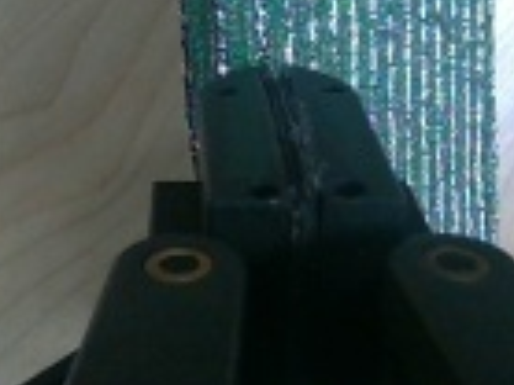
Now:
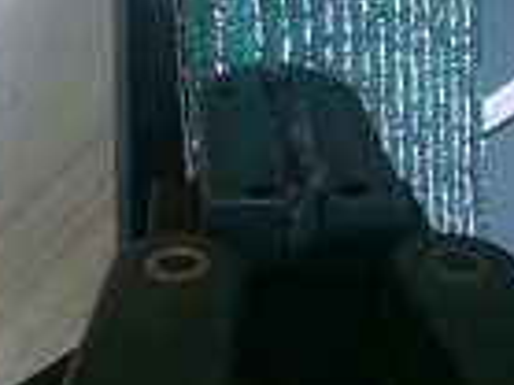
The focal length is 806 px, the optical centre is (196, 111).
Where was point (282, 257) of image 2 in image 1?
on the gripper
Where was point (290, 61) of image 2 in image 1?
moved
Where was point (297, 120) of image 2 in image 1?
on the gripper
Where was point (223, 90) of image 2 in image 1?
on the gripper
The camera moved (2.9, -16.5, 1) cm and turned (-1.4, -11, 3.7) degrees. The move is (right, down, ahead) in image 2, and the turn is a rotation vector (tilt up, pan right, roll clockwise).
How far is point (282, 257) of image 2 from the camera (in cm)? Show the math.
Match in image 1: it moves with the camera, so can't triangulate
Depth by eye ~ 8.2 cm
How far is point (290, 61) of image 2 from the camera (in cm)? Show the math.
Match in image 1: it moved, so can't triangulate
Depth by eye ~ 13.0 cm
